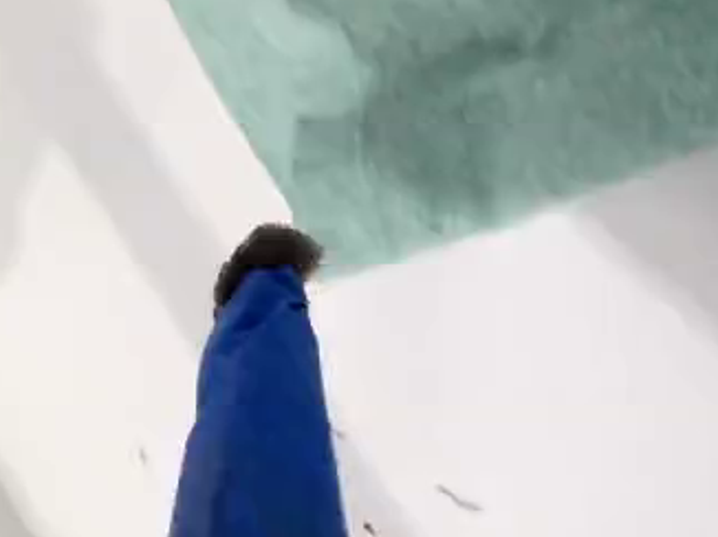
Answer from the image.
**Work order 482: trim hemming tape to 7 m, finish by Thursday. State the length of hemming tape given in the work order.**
The hemming tape should be trimmed to 7 m.

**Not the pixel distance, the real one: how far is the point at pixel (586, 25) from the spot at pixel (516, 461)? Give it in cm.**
9.6

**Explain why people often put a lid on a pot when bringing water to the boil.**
A lid traps heat and steam, so the water boils sooner.

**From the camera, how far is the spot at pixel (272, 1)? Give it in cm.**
24.5

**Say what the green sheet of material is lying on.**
A pale, flat surface

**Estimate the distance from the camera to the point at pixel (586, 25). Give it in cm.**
21.6

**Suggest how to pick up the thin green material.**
Pinch a corner and lift gently

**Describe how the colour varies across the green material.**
Lighter areas with darker, blotchy patches

